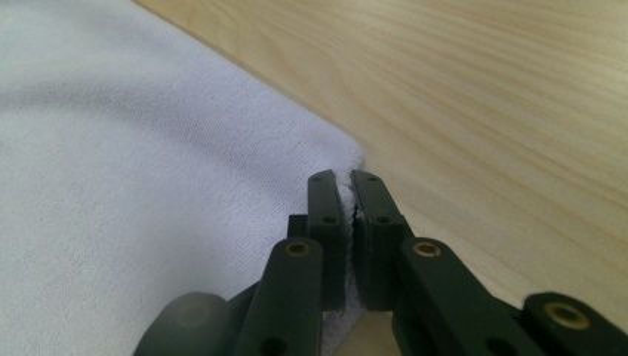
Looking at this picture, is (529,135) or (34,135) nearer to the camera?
(529,135)

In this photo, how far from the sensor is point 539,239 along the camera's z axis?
10.1 cm

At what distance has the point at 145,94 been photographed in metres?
0.147

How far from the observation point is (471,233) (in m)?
0.105

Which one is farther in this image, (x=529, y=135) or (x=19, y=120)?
(x=19, y=120)

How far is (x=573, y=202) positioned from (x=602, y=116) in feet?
0.122

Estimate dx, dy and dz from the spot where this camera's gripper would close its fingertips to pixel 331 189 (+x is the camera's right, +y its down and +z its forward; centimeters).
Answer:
(-0.4, -0.3, -2.3)

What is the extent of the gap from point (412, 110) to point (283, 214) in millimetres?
69

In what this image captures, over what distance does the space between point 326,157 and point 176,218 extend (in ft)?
0.181

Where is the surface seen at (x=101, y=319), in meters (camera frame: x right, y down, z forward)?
(-0.064, 0.043, 0.096)

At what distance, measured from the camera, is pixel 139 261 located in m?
0.103

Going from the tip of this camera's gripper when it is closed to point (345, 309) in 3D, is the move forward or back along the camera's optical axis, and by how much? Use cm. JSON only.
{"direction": "back", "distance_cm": 2.8}

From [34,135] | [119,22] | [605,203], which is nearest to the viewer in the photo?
[605,203]

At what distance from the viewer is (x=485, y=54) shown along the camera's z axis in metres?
0.136

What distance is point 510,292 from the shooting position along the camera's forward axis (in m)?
0.096

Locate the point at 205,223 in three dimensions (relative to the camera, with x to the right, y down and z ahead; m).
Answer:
(-0.036, 0.015, 0.106)

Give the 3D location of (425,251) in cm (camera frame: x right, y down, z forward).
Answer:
(2.5, 1.6, 7.1)

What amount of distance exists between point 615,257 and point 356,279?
0.079 metres

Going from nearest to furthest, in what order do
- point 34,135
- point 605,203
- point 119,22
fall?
point 605,203 → point 34,135 → point 119,22

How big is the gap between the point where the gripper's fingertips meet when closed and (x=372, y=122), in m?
0.037

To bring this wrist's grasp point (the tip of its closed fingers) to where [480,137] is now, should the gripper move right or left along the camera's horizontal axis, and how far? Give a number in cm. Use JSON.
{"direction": "right", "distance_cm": 5.4}

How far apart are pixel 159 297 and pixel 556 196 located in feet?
0.428

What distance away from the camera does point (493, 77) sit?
13.0cm

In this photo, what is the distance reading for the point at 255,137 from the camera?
11.9 cm

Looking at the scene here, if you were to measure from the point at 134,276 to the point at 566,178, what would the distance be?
0.145m

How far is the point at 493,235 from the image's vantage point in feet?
0.341
